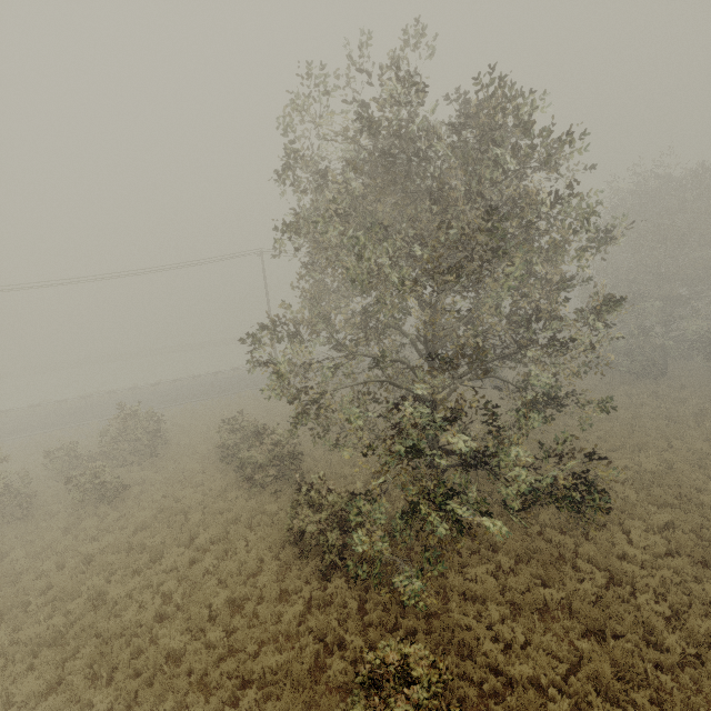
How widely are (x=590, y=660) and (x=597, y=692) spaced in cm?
59

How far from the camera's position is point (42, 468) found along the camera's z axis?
21141mm

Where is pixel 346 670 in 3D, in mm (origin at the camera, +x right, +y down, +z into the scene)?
(-228, 7607, 8586)

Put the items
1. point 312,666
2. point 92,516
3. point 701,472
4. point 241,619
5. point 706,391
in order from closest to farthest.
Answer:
1. point 312,666
2. point 241,619
3. point 701,472
4. point 92,516
5. point 706,391

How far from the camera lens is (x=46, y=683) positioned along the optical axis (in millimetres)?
8750

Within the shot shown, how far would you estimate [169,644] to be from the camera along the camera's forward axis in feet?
31.4

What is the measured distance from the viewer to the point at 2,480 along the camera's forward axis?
15.5 m

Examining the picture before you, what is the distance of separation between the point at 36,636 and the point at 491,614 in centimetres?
1292

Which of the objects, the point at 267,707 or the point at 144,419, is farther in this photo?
the point at 144,419

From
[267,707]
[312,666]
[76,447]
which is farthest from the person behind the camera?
[76,447]

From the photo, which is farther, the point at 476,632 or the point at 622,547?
the point at 622,547

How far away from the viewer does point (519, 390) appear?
13586mm

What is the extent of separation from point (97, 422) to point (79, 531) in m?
14.7

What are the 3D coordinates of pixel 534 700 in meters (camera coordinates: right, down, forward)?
(3.78, 7.27, 7.49)

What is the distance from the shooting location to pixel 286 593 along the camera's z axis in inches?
439

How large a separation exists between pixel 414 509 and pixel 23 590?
45.4 ft

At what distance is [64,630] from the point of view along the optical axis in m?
10.4

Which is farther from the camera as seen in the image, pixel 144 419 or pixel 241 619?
pixel 144 419

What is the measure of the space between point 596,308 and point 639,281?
22467mm

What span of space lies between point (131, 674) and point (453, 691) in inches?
314

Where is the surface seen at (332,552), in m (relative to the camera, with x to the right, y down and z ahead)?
(-0.71, 6.18, 11.15)

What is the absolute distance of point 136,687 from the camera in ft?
29.1
